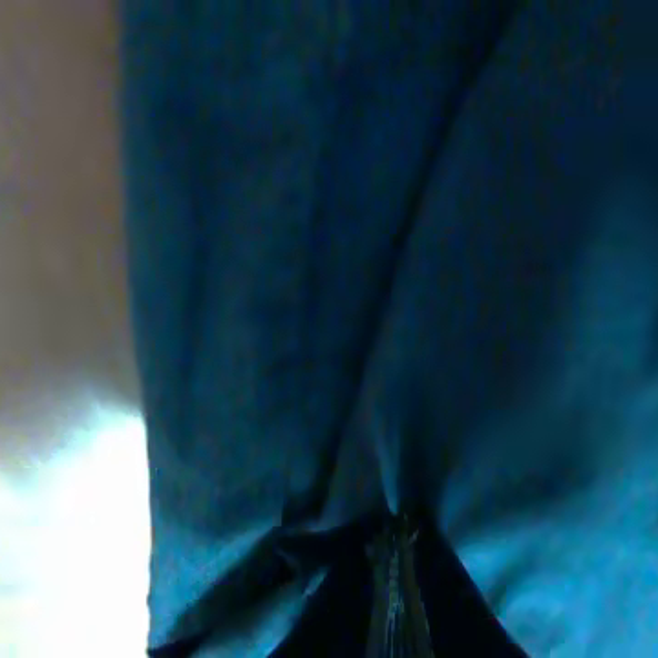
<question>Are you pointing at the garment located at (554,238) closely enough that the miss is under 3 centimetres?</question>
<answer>No</answer>
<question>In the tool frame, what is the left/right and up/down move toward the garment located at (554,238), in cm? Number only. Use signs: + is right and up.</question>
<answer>[2.7, 4.4]</answer>
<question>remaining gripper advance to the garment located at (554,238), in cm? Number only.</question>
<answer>2.1</answer>
